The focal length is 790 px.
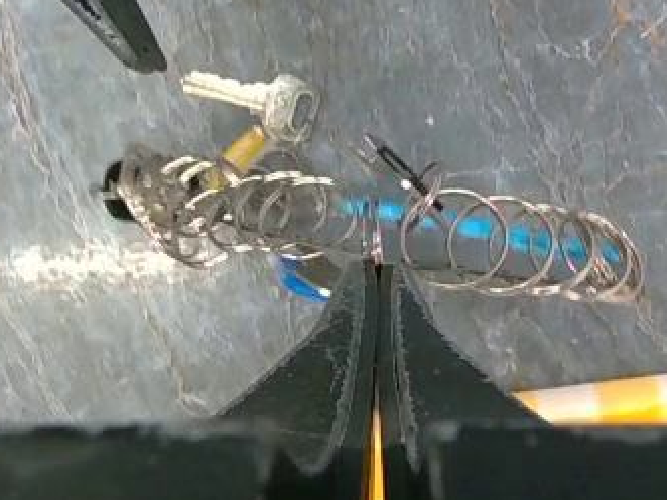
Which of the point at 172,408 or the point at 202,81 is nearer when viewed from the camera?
the point at 202,81

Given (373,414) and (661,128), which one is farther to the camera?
(661,128)

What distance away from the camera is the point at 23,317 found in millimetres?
315

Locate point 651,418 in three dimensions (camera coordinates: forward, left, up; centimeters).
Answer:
(32.5, -13.2, -7.0)

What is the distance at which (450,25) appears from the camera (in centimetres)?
29.7

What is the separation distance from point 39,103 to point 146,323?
0.093 metres

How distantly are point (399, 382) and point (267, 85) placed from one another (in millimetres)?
223

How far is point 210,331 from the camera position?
0.318m

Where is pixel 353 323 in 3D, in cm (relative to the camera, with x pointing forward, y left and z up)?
(11.4, -0.3, -1.0)

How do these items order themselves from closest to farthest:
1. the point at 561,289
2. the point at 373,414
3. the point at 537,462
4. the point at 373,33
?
the point at 537,462, the point at 373,414, the point at 373,33, the point at 561,289

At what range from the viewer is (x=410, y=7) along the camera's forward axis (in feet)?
0.969

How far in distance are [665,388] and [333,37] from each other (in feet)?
0.650

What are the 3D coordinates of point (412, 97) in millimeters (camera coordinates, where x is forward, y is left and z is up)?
(303, -31, 59)

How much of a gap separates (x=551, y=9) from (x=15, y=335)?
24.4 centimetres

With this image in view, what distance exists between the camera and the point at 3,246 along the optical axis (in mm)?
309

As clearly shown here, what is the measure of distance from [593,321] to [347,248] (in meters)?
0.108

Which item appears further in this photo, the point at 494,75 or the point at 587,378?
the point at 587,378

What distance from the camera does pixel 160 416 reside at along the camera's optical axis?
12.79 inches

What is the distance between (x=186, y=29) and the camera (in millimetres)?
294

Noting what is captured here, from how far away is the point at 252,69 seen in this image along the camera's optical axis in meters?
0.298

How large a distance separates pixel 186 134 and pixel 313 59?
5.6 cm

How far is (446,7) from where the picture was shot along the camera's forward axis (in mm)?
296

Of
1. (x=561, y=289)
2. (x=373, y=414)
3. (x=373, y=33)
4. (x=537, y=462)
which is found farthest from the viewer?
(x=561, y=289)
